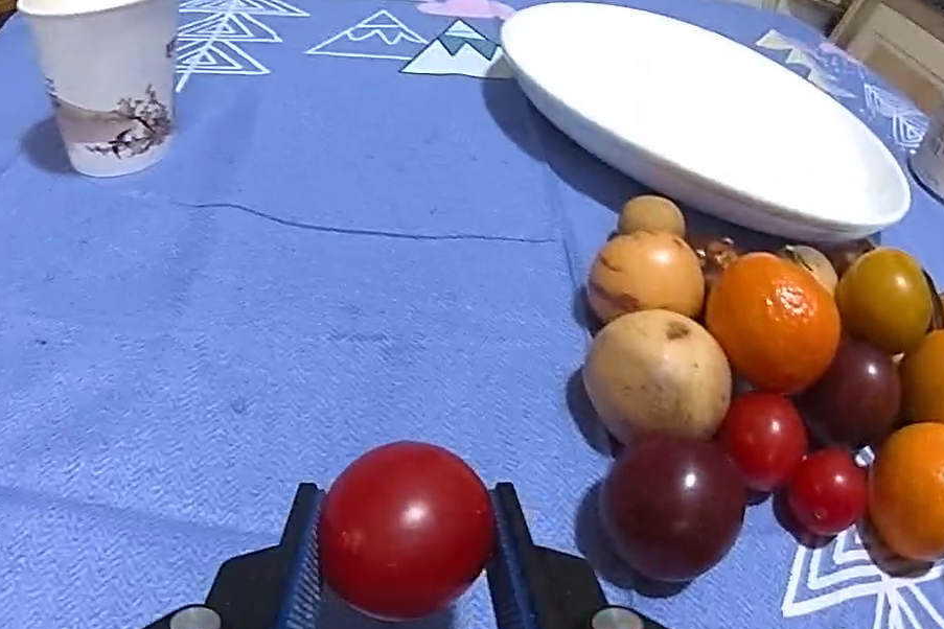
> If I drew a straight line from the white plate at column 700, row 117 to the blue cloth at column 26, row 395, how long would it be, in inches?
14.9 inches
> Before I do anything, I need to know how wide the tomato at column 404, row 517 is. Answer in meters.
0.031 meters
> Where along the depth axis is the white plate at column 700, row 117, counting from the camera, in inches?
13.7 inches
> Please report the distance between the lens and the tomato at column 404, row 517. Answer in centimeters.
10.1 centimeters
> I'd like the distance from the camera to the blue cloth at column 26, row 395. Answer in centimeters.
17.3 centimeters
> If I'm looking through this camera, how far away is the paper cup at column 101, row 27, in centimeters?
20.4 centimeters
